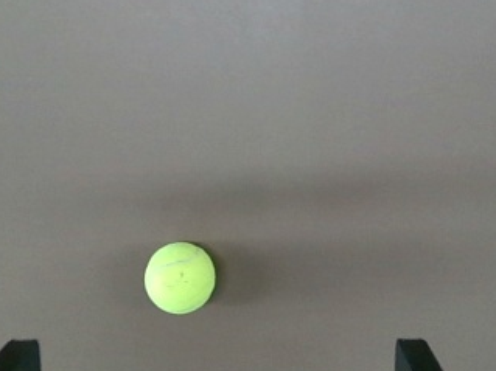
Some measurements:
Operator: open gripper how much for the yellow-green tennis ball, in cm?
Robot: 6.2 cm
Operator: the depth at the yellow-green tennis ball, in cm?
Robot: 52.6 cm
